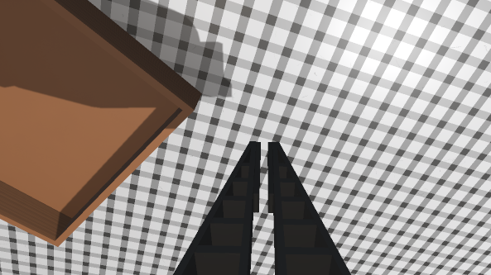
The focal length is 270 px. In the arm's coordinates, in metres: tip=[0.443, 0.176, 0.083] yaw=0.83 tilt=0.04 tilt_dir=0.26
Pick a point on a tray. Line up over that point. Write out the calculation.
Tray: pixel (69, 99)
Where the gripper would land: (262, 103)
Gap right in the image ≈ -0.120 m
Gap up in the image ≈ 0.004 m
Image right, in the arm's axes = (cos(yaw), sin(yaw)) = (cos(0.83), sin(0.83)) = (0.675, 0.738)
Image up, in the arm's axes = (-sin(yaw), cos(yaw)) = (-0.738, 0.675)
Move = gap right × image right + gap up × image up = -0.120 × (0.675, 0.738) + 0.004 × (-0.738, 0.675) = (-0.084, -0.086) m
Target = tip + move = (0.443, 0.176) + (-0.084, -0.086) = (0.359, 0.090) m
Distance to move = √((-0.084)² + (-0.086)²) = 0.120 m
Lined up before the move (within 0.02 m)? 0.120 ≥ 0.02, so no
